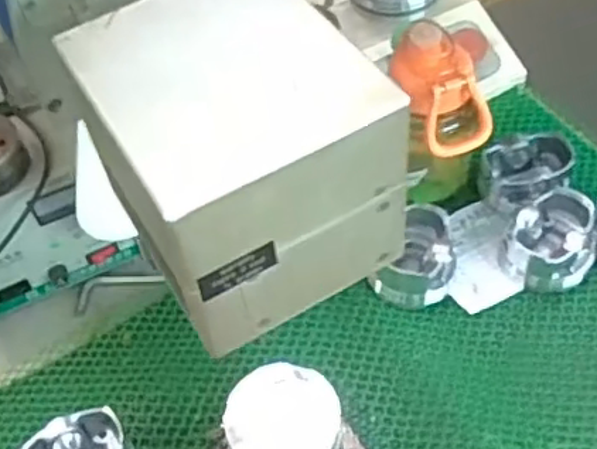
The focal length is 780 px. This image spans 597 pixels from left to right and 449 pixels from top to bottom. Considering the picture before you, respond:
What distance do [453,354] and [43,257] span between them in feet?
1.220

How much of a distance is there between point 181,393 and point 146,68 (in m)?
0.398

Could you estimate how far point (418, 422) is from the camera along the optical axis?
0.611m

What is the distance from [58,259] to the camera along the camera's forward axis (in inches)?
28.09

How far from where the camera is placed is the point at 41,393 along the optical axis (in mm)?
671

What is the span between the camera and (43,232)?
2.281ft

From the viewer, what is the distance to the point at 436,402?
2.037 ft

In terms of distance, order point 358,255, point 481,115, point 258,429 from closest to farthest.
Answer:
point 358,255 < point 258,429 < point 481,115

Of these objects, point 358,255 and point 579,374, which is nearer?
point 358,255

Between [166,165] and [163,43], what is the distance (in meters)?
0.069

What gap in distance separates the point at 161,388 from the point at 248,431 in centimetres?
13.3

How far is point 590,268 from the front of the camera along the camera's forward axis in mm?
697

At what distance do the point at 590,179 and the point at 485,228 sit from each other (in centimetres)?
12.5

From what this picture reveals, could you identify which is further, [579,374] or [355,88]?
[579,374]

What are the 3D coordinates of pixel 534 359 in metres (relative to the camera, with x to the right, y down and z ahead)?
(0.193, 0.110, 0.648)

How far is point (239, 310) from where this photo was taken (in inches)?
12.02

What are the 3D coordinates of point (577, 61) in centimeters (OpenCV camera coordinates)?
(78.3, -45.6, 222.3)

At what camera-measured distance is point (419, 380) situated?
63.5 centimetres

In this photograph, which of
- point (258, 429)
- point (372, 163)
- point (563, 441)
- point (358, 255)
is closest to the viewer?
point (372, 163)

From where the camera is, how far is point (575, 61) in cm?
222.3

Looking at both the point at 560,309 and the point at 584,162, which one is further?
the point at 584,162

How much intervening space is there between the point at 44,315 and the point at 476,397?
0.397 meters

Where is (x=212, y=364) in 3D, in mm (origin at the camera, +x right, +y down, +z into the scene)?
(-72, 118, 659)
